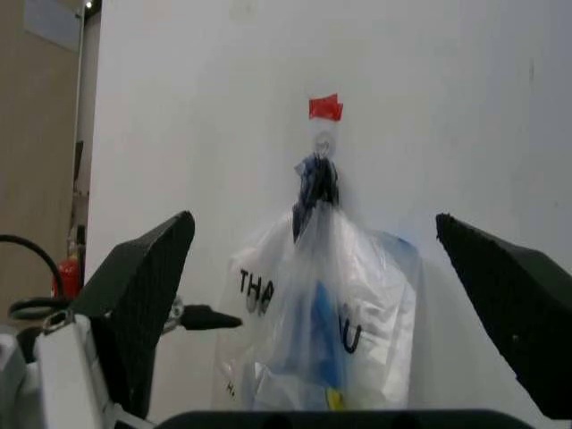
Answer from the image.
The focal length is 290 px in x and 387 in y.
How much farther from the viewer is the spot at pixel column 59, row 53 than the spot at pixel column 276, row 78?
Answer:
1357 mm
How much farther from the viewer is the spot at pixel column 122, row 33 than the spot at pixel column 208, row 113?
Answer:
216 mm
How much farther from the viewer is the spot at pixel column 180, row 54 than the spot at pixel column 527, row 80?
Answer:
341 mm
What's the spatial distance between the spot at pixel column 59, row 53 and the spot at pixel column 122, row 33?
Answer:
1510 mm
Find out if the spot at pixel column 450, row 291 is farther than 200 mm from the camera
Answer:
Yes
